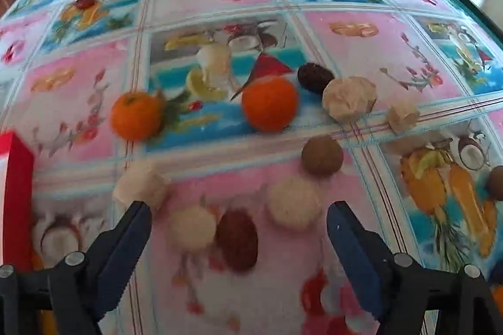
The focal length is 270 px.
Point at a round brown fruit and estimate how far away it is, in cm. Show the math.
Location: (237, 232)
Edge pixels: (215, 241), (258, 241)
Apparent size = 258 - 215 = 43 px
Actual size ≈ 2.0 cm
Distance = focal length * actual size / apparent size = 270 * 2.0 / 43 = 12.6 cm
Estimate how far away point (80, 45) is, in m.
0.224
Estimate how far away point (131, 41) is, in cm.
21.8
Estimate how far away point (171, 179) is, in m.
0.146
